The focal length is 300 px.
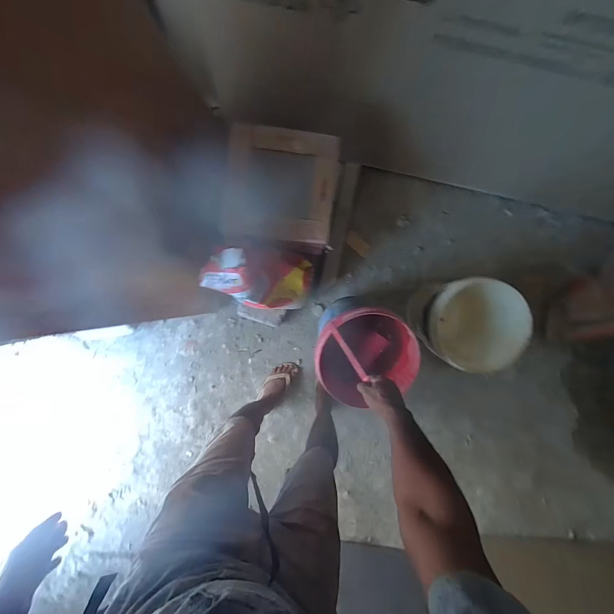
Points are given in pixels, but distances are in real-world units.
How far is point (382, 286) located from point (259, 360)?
615 mm

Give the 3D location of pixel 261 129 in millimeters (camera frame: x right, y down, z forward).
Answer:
(-119, -469, 796)

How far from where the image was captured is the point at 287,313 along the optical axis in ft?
4.229

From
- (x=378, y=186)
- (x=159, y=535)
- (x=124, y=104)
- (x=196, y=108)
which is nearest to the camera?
(x=159, y=535)

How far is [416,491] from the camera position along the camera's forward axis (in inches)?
16.18

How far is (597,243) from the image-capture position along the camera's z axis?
112.3 cm

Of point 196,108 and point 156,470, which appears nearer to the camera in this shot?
point 196,108

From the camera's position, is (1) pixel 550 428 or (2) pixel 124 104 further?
(1) pixel 550 428

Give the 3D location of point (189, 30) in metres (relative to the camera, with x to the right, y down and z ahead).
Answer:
(-0.288, -0.678, 0.738)

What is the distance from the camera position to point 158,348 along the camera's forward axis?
125.4 cm

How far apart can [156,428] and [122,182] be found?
1036 mm

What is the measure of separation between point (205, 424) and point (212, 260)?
82.9 cm

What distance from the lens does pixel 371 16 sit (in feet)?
2.364

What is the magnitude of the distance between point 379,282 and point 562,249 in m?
0.746

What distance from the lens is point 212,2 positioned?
27.49 inches

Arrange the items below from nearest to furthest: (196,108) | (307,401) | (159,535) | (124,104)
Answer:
(159,535) → (124,104) → (196,108) → (307,401)

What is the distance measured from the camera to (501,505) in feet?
4.600

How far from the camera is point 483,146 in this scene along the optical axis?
1146mm

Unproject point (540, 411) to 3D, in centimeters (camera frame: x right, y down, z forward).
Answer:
(103.4, 46.5, 133.5)

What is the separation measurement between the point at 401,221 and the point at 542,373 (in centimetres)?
89.2

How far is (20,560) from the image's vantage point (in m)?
0.429

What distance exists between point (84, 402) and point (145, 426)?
299 millimetres

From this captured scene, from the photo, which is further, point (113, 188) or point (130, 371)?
point (130, 371)
